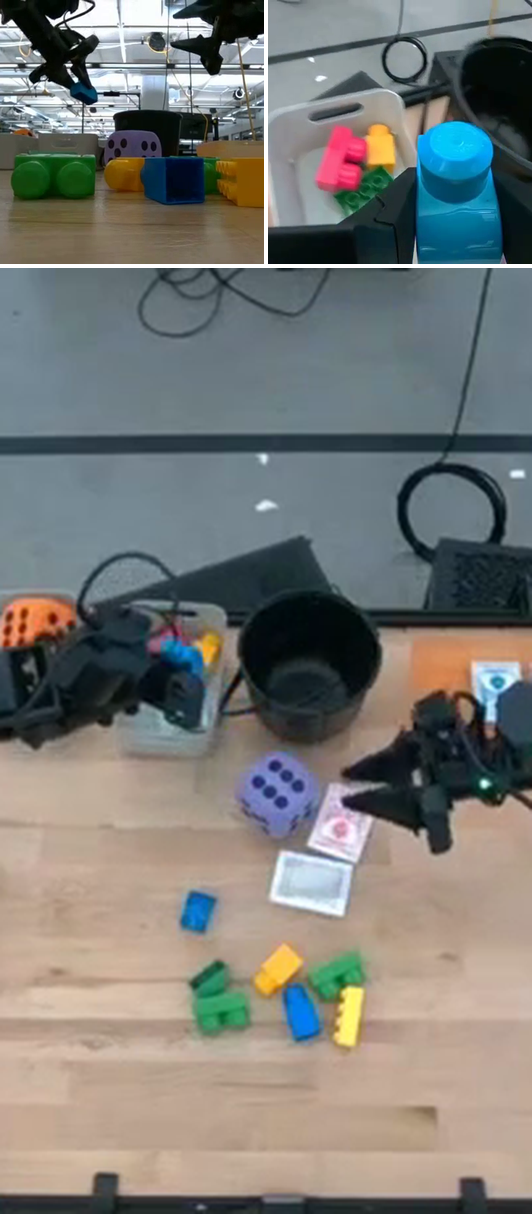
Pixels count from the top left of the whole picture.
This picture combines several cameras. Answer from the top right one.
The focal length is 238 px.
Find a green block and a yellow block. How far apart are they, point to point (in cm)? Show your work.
Green block: pixel (360, 191), depth ~ 25.9 cm
Yellow block: pixel (379, 144), depth ~ 28.4 cm
Gap in the image plane ~ 5.4 cm
Depth gap = 28.4 - 25.9 = 2.5 cm
Straight-line distance = sqrt(gap in the image plane**2 + depth gap**2) = sqrt(5.4**2 + 2.5**2) = 6.0 cm
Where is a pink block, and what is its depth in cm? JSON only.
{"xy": [340, 160], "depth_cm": 24.1}
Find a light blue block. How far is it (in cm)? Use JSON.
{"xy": [455, 186], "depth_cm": 7.8}
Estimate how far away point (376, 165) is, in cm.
27.3
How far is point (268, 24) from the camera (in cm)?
154.6
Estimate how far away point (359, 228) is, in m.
0.041
